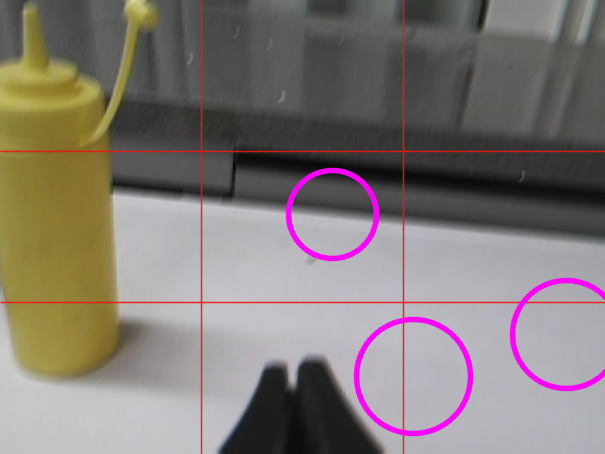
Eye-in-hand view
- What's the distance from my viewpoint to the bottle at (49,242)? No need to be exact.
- 320mm.
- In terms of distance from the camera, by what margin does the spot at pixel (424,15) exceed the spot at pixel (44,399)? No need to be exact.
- 762mm.
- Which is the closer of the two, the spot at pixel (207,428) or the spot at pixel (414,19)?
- The spot at pixel (207,428).
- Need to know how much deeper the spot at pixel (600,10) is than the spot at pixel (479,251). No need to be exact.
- 499mm.
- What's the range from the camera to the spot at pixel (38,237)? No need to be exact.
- 316mm.
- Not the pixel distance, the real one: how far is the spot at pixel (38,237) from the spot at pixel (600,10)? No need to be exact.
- 1033mm.
